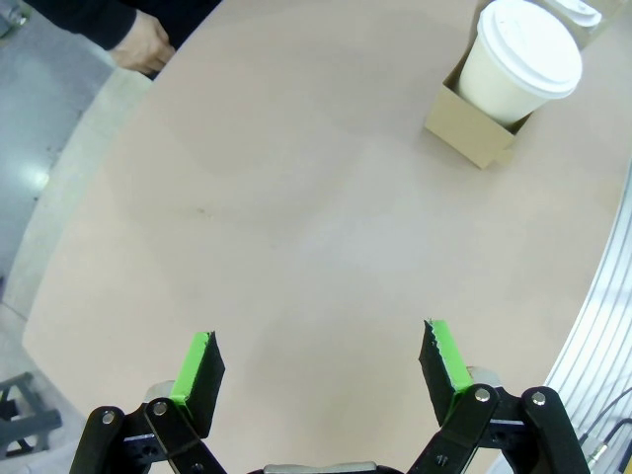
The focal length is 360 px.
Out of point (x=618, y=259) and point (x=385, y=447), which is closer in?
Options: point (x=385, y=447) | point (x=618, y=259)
point (x=385, y=447)
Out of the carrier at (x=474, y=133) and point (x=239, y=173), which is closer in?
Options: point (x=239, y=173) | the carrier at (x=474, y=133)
the carrier at (x=474, y=133)
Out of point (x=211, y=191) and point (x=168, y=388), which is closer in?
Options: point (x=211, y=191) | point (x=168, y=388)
point (x=168, y=388)
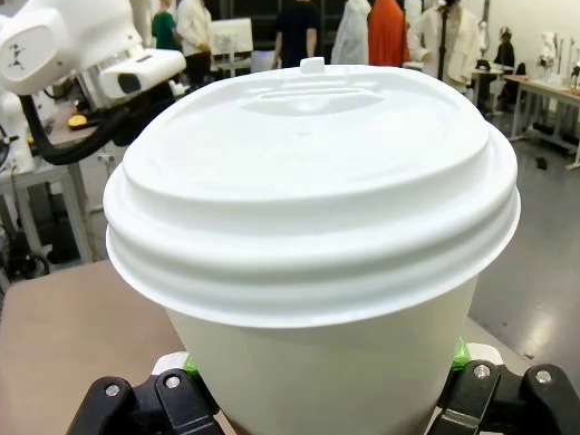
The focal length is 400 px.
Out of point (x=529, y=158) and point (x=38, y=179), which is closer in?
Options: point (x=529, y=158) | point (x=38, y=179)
point (x=38, y=179)
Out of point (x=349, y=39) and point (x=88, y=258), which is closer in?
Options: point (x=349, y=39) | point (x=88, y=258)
point (x=88, y=258)
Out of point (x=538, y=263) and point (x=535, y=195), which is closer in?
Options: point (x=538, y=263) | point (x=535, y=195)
point (x=538, y=263)
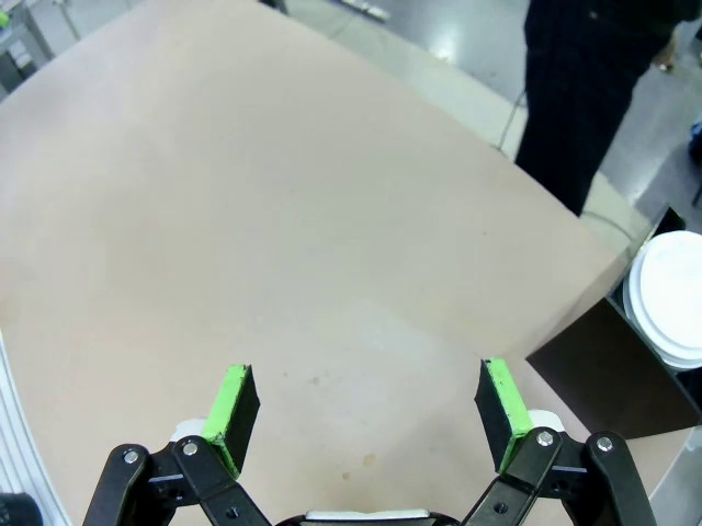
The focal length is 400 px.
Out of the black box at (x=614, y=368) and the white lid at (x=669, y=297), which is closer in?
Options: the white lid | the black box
the white lid
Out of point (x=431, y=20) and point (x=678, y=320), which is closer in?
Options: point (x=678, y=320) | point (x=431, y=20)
point (x=678, y=320)
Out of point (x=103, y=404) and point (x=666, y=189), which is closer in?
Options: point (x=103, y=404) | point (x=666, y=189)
point (x=103, y=404)
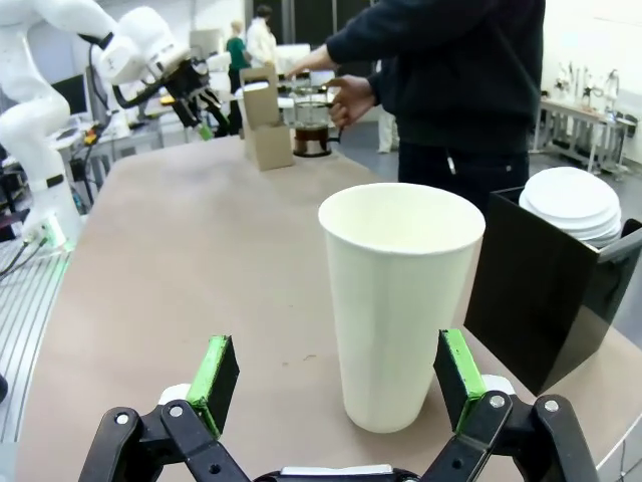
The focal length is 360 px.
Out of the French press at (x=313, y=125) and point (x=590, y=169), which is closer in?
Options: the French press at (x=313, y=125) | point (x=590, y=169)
the French press at (x=313, y=125)
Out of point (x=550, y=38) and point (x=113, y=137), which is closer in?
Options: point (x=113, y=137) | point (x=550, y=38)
point (x=113, y=137)
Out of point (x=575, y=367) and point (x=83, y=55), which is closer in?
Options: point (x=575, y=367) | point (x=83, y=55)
point (x=575, y=367)
